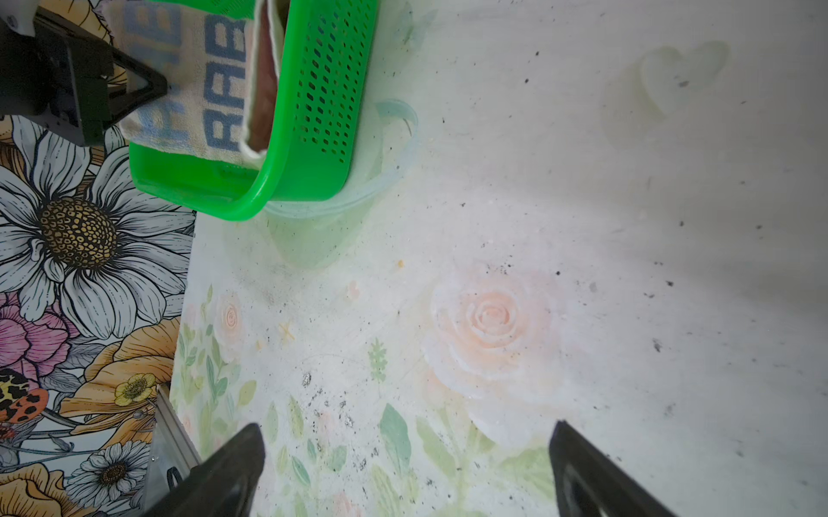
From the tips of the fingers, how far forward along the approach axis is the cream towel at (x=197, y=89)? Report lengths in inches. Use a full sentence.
Depth-wise, along the approach, the cream towel at (x=197, y=89) lies in front of the fingers by 10.8 in.
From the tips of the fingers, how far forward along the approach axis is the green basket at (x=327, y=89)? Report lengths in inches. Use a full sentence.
Depth-wise, along the approach, the green basket at (x=327, y=89) lies in front of the fingers by 8.0 in.
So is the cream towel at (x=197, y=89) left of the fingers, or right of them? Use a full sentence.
In this image, the cream towel at (x=197, y=89) sits on the gripper's left.
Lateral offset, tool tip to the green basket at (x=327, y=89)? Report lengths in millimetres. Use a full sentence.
The left-right offset of the green basket at (x=327, y=89) with respect to the end effector is 60 mm left.
